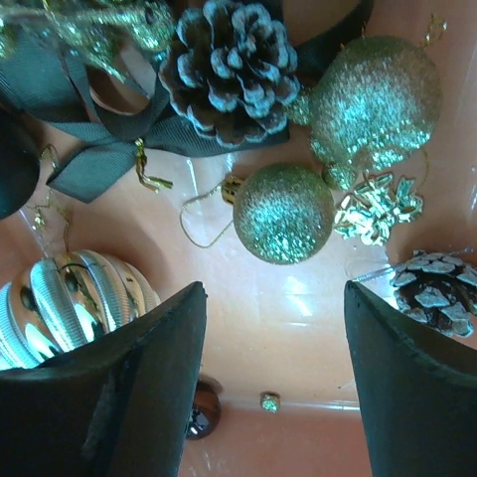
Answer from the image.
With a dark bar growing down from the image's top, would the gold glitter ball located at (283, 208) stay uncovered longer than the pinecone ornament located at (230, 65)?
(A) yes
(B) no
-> (A)
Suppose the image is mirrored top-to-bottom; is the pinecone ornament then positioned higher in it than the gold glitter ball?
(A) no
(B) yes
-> (A)
